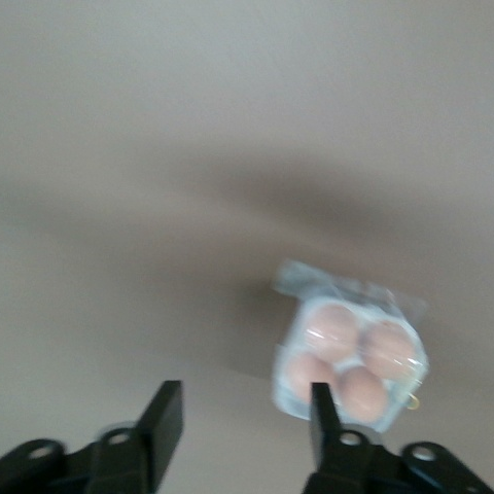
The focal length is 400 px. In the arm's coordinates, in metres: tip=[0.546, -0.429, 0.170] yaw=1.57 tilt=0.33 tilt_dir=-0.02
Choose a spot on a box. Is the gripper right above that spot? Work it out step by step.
Box: pixel (350, 355)
Going straight down, the gripper lands at: (258, 239)
Offset right in the image ≈ 0.072 m
Offset up in the image ≈ -0.081 m
Image right, in the arm's axes = (cos(yaw), sin(yaw)) = (cos(1.57), sin(1.57)) = (0.001, 1.000)
Image up, in the arm's axes = (-sin(yaw), cos(yaw)) = (-1.000, 0.001)
Move = offset right × image right + offset up × image up = 0.072 × (0.001, 1.000) + (-0.081) × (-1.000, 0.001) = (0.081, 0.072) m
Goal = tip + move = (0.546, -0.429) + (0.081, 0.072) = (0.627, -0.357) m
Length of the move = √(0.081² + 0.072²) = 0.108 m
Lined up (within 0.02 m)? 0.108 ≥ 0.02, so no
